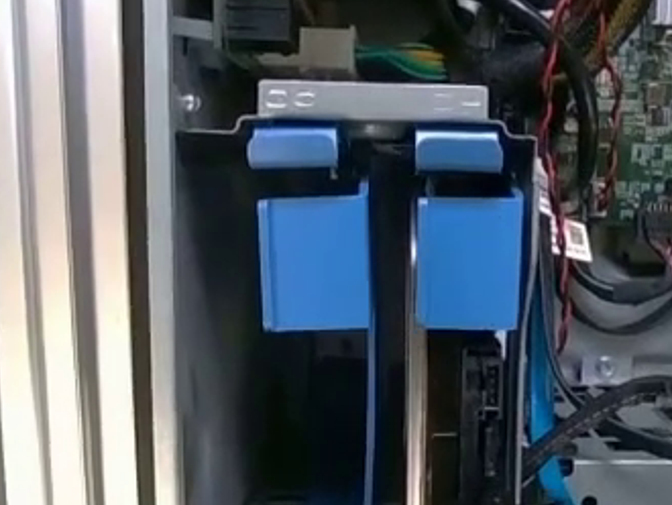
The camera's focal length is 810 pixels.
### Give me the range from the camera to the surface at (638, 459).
0.218 m.

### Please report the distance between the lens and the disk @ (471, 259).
0.157 m.

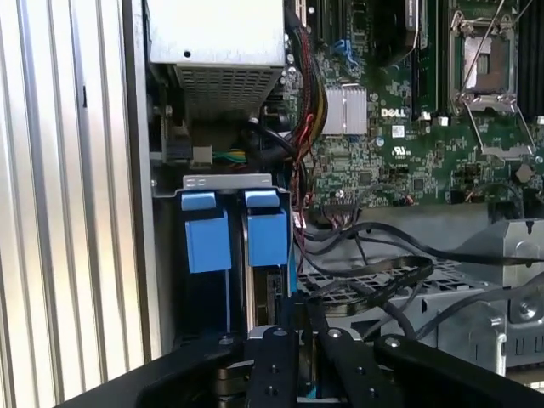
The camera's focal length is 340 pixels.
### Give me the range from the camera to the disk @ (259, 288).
0.180 m.

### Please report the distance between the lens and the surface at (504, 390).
0.074 m.

